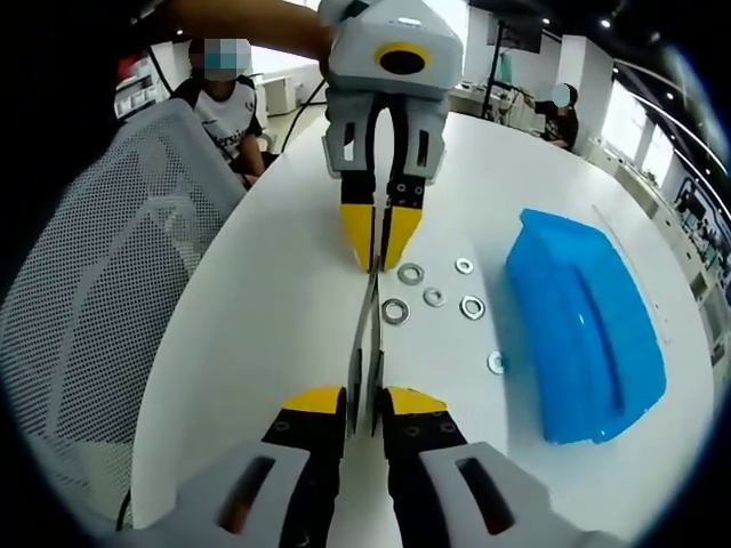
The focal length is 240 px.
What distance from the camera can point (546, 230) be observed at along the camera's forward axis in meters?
0.157

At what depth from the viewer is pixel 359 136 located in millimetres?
135

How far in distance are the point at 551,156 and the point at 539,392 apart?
634 mm

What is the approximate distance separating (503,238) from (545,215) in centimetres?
6.1

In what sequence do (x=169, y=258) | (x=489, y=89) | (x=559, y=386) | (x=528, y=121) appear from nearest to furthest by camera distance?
1. (x=559, y=386)
2. (x=169, y=258)
3. (x=489, y=89)
4. (x=528, y=121)

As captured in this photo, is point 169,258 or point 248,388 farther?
point 169,258

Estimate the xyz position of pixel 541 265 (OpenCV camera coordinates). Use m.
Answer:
(0.116, -0.009, 0.131)

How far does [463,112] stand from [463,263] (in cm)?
261.8

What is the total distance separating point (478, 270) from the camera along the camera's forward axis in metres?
0.182

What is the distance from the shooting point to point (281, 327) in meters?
0.147

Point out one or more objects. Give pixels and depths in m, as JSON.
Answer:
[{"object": "tweezers", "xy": [377, 338], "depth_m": 0.144}]

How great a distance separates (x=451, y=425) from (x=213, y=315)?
16.4 cm

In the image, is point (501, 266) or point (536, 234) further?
point (501, 266)

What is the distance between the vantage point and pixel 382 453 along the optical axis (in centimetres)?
10.2

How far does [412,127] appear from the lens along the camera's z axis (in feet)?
0.438

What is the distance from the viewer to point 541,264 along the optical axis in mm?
131

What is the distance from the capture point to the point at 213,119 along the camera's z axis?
503mm

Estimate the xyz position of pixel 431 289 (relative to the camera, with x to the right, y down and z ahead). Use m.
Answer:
(0.045, 0.008, 0.168)
